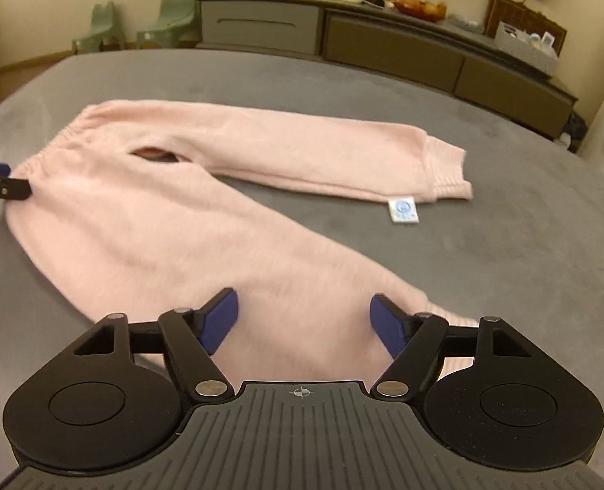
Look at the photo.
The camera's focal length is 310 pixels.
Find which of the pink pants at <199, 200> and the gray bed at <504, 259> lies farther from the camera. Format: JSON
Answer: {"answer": "gray bed"}
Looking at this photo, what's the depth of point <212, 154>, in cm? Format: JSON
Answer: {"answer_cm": 24}
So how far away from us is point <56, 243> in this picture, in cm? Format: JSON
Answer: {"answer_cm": 16}
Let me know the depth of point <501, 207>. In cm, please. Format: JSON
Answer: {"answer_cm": 26}
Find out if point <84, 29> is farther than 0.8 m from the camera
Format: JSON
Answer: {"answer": true}
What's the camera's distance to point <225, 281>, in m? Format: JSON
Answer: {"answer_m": 0.16}
